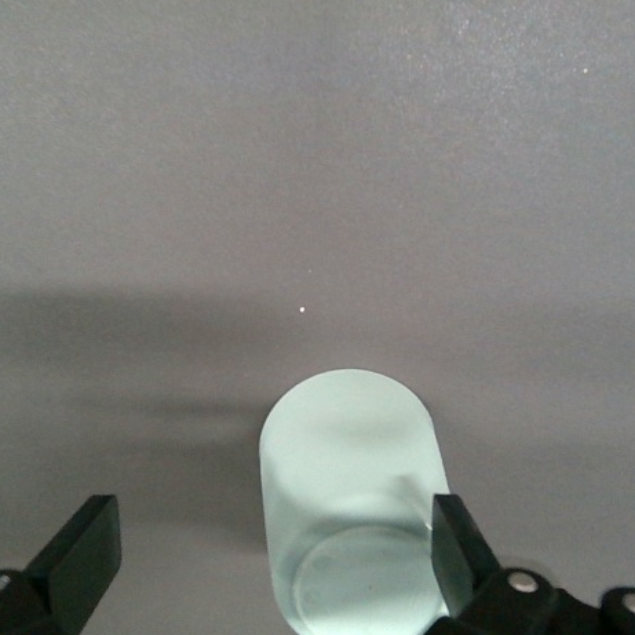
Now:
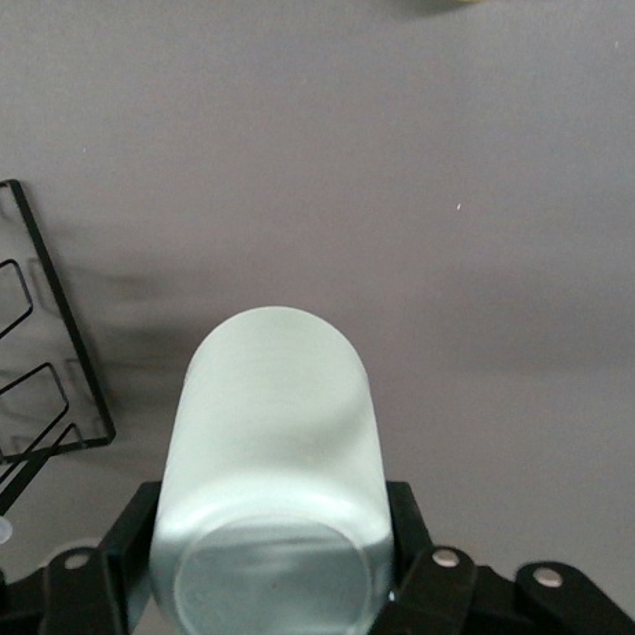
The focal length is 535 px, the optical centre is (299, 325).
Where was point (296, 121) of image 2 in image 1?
[26, 121]
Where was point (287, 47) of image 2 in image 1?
out of view
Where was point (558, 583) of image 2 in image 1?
on the gripper
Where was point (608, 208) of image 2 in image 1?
[560, 348]
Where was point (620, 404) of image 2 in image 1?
out of view
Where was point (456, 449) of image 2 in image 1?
out of view
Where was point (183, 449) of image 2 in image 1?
moved
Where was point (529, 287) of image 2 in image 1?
hidden
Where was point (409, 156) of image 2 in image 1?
[226, 211]
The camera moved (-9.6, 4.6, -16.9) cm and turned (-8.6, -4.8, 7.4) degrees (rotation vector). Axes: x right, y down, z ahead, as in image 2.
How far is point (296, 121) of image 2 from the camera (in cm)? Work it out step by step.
Same point in image 1: (26, 121)
Lens distortion: small
With the camera's turn undone = (26, 121) rotated by (8.6, 4.8, -7.4) degrees = (35, 70)
Parallax in x = 35 − 296 = -261 px
Pixels from centre = 35 − 299 = -264 px
Depth = (focal length × move right − pixels from centre × move ahead) / parallax = (535 × (-9.6) − (-264) × (-16.9)) / (-261) = (-5136 − 4461.6) / (-261) = -9597.6 / (-261) = 36.8 cm
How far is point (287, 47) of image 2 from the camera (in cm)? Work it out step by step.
Same point in image 1: out of view, so can't triangulate
Depth ≈ 34.6 cm
